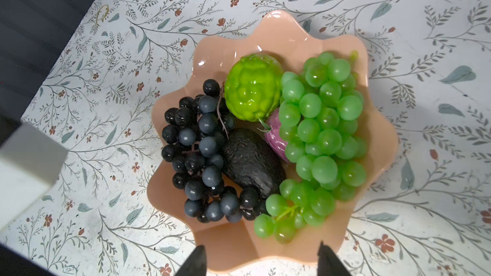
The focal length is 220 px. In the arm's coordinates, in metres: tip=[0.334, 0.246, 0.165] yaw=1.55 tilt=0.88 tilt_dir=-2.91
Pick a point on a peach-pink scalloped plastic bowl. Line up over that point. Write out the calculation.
Peach-pink scalloped plastic bowl: at (229, 243)
Where the gripper would land: (296, 242)
Offset right in the picture ≈ -0.064 m
Offset up in the picture ≈ -0.002 m
Picture right, in the arm's axes = (cos(yaw), sin(yaw)) = (cos(1.55), sin(1.55)) = (0.021, 1.000)
Picture up, in the arm's axes = (-sin(yaw), cos(yaw)) = (-1.000, 0.021)
Move = offset right × picture right + offset up × picture up = -0.064 × (0.021, 1.000) + (-0.002) × (-1.000, 0.021) = (0.001, -0.064) m
Target = tip + move = (0.334, 0.246) + (0.001, -0.064) = (0.335, 0.182) m
Length of the move = √(0.001² + (-0.064)²) = 0.064 m
Already lined up (within 0.02 m)? 0.064 ≥ 0.02, so no
